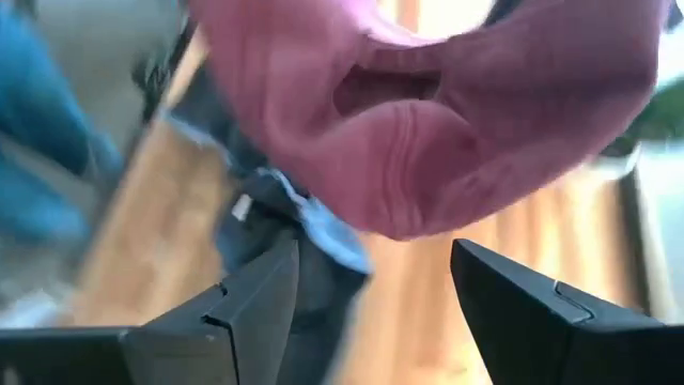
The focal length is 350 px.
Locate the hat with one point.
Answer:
(429, 118)

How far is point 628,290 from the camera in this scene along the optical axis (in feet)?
1.51

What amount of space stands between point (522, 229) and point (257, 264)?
48.7cm

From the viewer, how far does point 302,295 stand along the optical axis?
44.0 centimetres

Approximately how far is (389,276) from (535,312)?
1.322ft

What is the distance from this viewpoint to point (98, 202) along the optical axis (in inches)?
19.22

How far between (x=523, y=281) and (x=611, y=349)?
0.03 metres

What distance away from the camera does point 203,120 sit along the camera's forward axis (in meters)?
0.53

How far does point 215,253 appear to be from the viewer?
1.526 feet

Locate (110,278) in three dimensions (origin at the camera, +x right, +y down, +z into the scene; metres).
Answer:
(-0.309, 0.110, 0.449)

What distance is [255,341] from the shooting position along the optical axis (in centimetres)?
6.9

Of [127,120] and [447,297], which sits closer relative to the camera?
[447,297]

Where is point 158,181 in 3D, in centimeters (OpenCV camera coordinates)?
(-27.5, -1.9, 50.3)

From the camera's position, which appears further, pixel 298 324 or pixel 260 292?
pixel 298 324

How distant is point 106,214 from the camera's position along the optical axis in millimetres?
482

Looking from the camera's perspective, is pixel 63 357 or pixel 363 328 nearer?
pixel 63 357

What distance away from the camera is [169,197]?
494 mm

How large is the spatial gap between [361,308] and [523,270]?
0.39m
